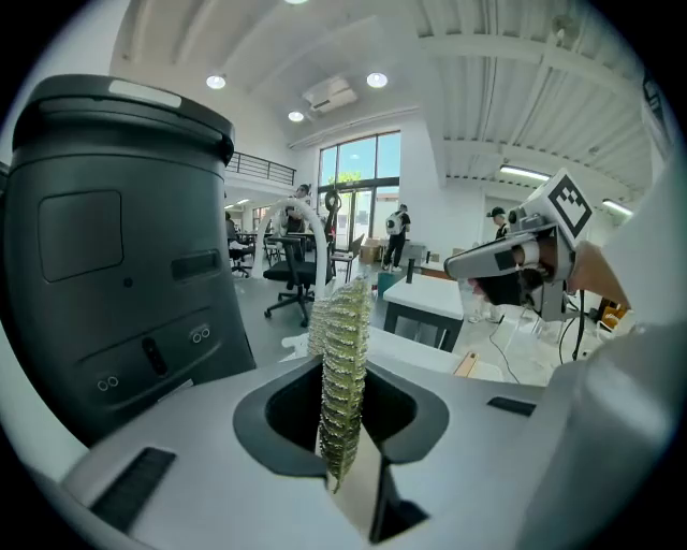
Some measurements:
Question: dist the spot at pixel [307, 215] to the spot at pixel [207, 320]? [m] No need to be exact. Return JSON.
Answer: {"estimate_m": 0.3}

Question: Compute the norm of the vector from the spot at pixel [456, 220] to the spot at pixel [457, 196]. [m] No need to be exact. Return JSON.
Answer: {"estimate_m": 0.7}

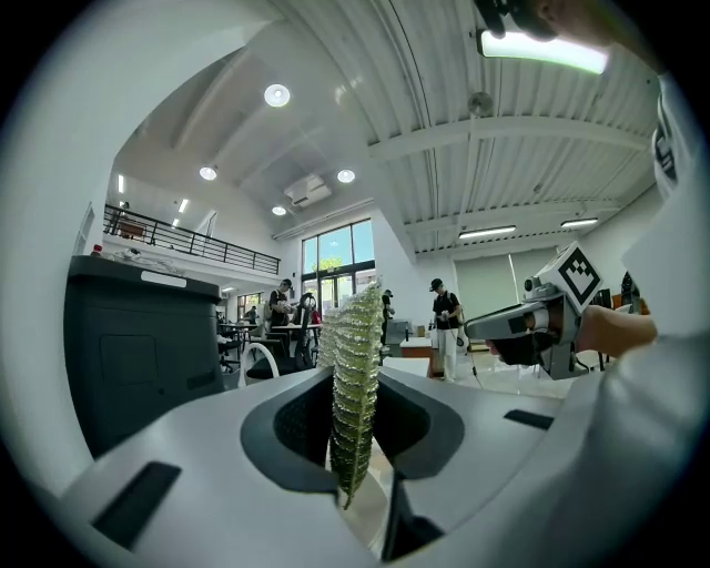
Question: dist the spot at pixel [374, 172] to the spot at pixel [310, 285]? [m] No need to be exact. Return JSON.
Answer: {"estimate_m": 5.2}

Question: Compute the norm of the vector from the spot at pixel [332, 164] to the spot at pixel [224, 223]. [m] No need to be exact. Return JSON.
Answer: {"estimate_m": 4.0}

